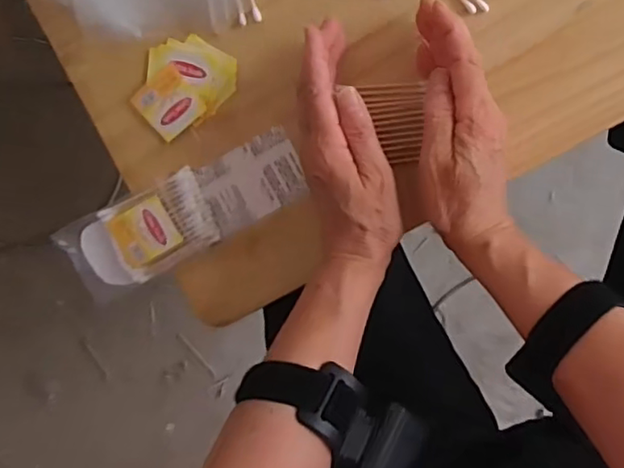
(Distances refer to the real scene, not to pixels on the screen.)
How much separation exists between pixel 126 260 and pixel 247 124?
132mm

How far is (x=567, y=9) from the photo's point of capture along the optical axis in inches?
14.42

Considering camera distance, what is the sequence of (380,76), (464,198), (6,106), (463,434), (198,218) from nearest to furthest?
(464,198) < (380,76) < (198,218) < (463,434) < (6,106)

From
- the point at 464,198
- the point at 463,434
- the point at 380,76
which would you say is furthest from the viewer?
the point at 463,434

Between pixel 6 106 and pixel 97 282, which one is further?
pixel 6 106

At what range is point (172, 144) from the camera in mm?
448

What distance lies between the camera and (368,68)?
40.0 centimetres

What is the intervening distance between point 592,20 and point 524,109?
0.246 feet

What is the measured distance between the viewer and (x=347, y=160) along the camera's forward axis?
360 millimetres

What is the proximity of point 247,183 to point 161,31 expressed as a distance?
12.5cm

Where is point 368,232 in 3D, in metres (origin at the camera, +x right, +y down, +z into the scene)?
(0.037, -0.002, 0.368)

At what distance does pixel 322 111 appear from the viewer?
14.14 inches

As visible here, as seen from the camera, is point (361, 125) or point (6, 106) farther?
point (6, 106)

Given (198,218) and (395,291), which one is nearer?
(198,218)

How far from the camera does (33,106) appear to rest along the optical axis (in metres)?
1.063

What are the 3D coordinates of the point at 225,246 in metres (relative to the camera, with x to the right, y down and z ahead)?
(-0.060, 0.006, 0.455)

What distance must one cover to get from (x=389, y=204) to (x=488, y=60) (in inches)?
4.92

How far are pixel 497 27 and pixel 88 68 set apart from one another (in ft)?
0.965

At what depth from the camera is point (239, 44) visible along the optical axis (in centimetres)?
42.4

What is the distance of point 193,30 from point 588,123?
0.287 meters

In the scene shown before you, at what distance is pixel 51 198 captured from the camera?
1.114 m

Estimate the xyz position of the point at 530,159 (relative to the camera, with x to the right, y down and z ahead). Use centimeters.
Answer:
(15.3, -5.2, 39.6)

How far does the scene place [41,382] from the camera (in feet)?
3.673
